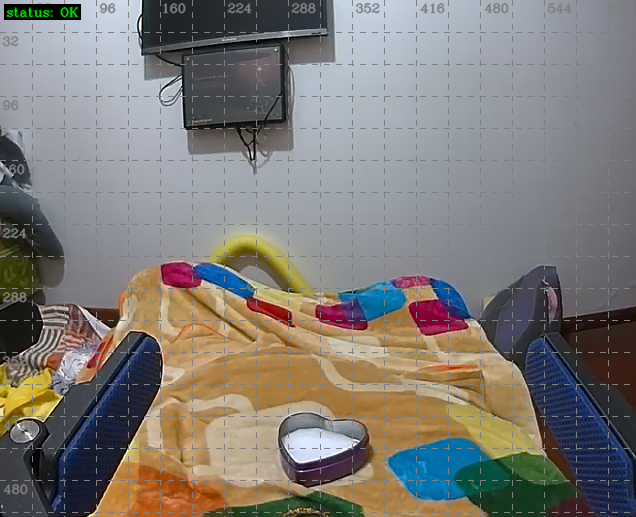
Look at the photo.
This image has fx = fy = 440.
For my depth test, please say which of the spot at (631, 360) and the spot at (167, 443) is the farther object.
That would be the spot at (631, 360).
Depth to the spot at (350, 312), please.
100cm.
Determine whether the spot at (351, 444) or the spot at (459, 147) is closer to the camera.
The closer one is the spot at (351, 444).
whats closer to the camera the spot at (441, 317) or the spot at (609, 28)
It looks like the spot at (441, 317) is nearer.
